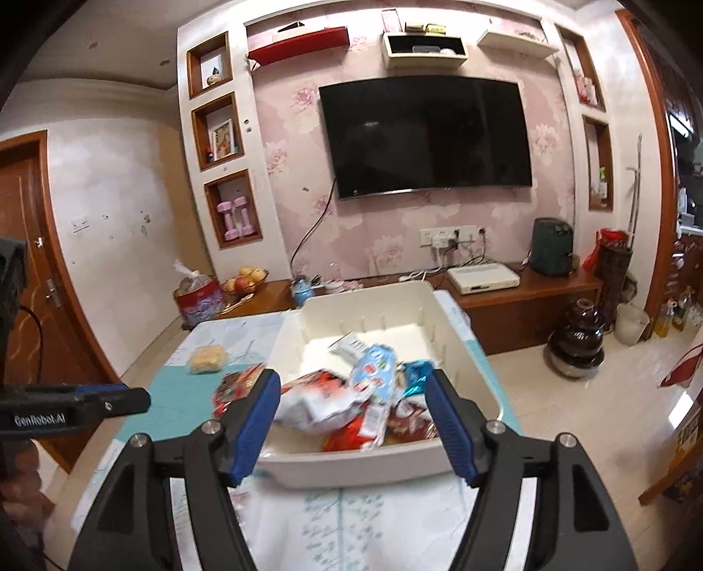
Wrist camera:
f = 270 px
- the white bin @ (343, 465) camera distance: 202 mm.
- closest between the point at (173, 196) and the point at (414, 220): The point at (414, 220).
- estimated depth of the point at (234, 387): 373 mm.
- line length the white bin @ (343, 465) to the point at (173, 196): 3021 mm.
- the point at (537, 383) depth value: 1043 mm.
- the point at (314, 82) depth estimate: 1054 mm.
- camera-to-point at (285, 226) distance: 1424 mm.
